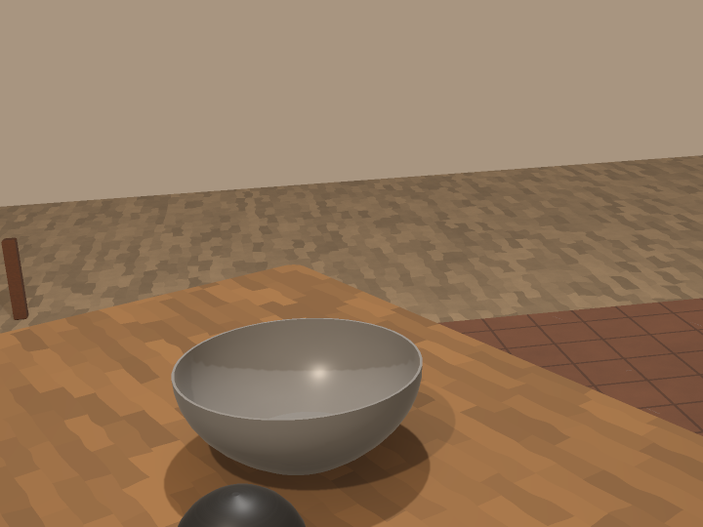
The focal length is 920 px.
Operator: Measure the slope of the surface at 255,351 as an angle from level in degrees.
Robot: 68
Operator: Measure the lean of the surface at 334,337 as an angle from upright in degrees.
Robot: 13
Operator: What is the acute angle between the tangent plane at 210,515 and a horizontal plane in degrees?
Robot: 25
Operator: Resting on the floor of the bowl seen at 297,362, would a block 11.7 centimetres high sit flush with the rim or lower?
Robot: no
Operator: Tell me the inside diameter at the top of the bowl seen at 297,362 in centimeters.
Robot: 15.6
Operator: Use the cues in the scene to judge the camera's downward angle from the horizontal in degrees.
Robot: 17
